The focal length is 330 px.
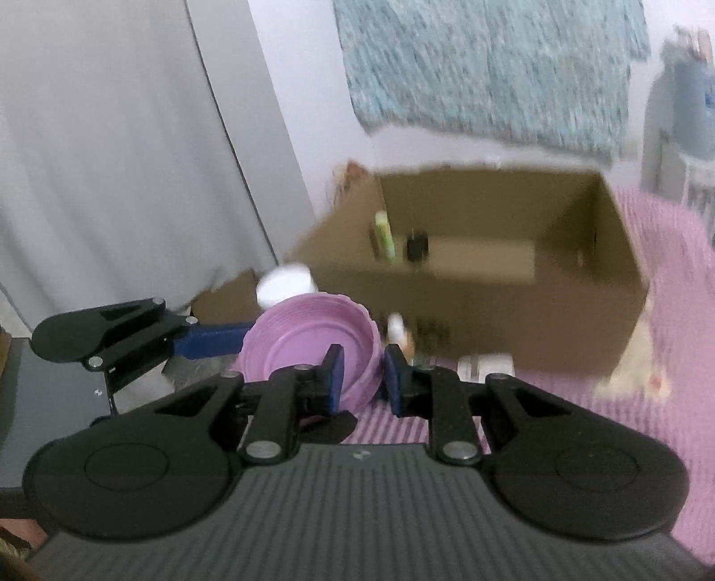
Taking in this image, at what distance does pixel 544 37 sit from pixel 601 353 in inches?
51.14

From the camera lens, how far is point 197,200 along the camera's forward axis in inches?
46.46

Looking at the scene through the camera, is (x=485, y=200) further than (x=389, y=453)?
Yes

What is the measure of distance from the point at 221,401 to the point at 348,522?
46 mm

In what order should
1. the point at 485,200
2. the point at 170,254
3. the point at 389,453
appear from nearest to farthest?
the point at 389,453 < the point at 485,200 < the point at 170,254

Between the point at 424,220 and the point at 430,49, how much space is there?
1075 millimetres

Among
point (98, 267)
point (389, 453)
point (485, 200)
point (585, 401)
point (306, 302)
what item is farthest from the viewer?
point (98, 267)

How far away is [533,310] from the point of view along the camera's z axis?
238 mm

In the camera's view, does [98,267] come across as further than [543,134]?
No

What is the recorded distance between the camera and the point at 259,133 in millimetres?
1184

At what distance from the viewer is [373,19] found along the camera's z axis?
1.10 meters

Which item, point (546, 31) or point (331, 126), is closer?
point (546, 31)

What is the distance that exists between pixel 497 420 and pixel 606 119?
1.51 m

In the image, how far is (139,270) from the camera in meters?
1.02

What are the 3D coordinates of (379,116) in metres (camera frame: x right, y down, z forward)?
(0.072, -0.727, 1.400)

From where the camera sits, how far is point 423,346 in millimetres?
311

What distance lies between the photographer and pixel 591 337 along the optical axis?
226 millimetres

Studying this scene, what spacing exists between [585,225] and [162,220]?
1.25 meters

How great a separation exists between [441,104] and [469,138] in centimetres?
19.2

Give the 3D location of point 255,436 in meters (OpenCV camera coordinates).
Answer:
(-0.022, 0.032, 0.061)

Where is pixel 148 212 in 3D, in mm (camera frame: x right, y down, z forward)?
(-762, -235, 1009)

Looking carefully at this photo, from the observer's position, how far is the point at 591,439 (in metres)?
0.05

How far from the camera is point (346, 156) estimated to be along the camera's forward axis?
4.756 feet
